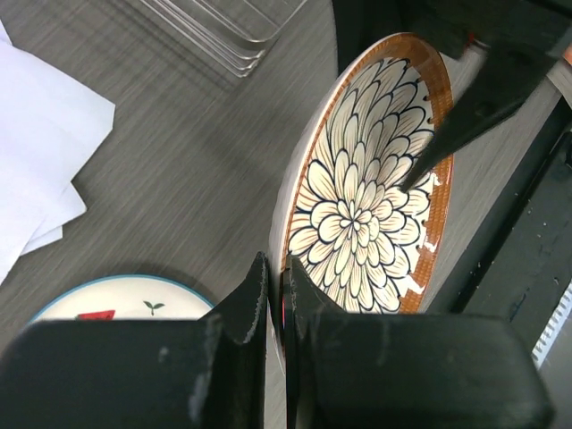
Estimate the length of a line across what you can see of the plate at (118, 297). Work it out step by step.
True size ≈ 12.5 cm
Edge pixels: (56, 299), (202, 296)
Size in the image = sqrt((202 - 56)^2 + (299 - 296)^2) = 146 px
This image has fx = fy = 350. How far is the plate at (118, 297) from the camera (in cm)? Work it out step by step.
Depth = focal length * true size / size in the image = 350 * 12.5 / 146 = 30.0 cm
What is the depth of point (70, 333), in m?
0.032
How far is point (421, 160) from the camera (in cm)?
19.3
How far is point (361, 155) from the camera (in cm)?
20.9
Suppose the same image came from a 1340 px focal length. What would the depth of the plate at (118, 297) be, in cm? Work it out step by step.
Depth = focal length * true size / size in the image = 1340 * 12.5 / 146 = 114.7 cm
